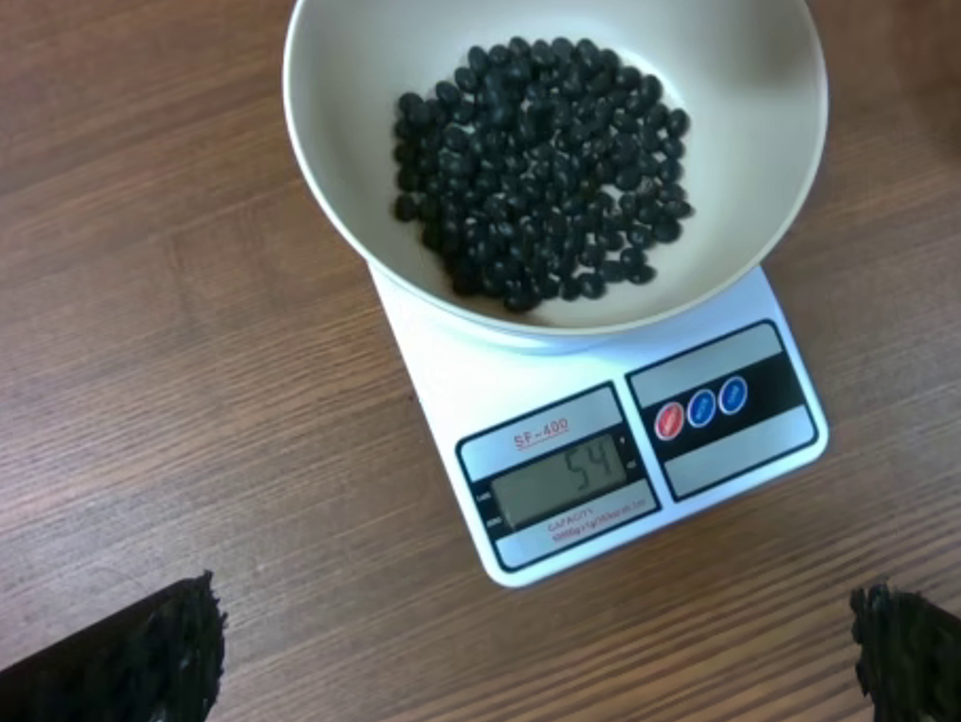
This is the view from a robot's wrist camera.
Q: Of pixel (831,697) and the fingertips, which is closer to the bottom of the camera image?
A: pixel (831,697)
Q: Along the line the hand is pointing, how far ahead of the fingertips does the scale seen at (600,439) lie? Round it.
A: 6 inches
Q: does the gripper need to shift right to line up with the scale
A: yes
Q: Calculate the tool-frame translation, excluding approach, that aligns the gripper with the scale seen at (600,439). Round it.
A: 1 inch to the right and 3 inches down
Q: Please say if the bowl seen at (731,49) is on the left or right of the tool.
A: right
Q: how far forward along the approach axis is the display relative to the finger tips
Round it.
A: 6 inches
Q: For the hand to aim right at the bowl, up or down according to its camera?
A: up
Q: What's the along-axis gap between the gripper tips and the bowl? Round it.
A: 8 inches
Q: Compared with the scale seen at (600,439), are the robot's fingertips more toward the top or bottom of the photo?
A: bottom
